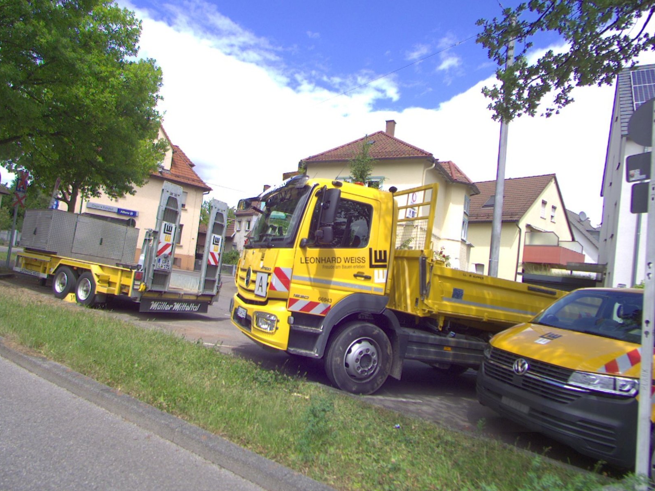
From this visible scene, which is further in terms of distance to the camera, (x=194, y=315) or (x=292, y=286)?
(x=194, y=315)

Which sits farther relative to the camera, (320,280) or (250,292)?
(250,292)

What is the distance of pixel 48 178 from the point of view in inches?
563

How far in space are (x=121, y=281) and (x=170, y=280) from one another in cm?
103

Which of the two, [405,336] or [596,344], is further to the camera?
[405,336]

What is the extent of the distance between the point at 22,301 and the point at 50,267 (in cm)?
282

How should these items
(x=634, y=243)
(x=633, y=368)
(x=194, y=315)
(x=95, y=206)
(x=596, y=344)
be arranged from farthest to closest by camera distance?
(x=95, y=206) → (x=634, y=243) → (x=194, y=315) → (x=596, y=344) → (x=633, y=368)

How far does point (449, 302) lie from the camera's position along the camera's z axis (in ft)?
19.9

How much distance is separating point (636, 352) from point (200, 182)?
122ft

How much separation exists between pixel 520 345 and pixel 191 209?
1416 inches

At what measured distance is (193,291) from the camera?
9.53 m

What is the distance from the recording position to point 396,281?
6424 mm

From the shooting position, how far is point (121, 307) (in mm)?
9635

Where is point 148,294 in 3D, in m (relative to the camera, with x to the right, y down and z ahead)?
(-3.71, 0.98, 8.15)

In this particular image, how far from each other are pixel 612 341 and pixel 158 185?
36.2 metres

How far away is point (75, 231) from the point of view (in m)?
10.2

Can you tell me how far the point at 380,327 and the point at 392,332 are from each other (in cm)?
21

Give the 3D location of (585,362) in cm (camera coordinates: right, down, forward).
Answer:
(243, 107, 395)

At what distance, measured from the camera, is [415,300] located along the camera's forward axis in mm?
5997

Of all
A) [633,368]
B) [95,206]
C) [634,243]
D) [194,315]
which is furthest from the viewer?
[95,206]

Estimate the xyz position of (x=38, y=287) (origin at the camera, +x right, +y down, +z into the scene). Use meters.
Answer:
(-7.84, 1.10, 10.49)

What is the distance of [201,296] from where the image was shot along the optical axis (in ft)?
30.8

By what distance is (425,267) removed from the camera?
5.85 metres
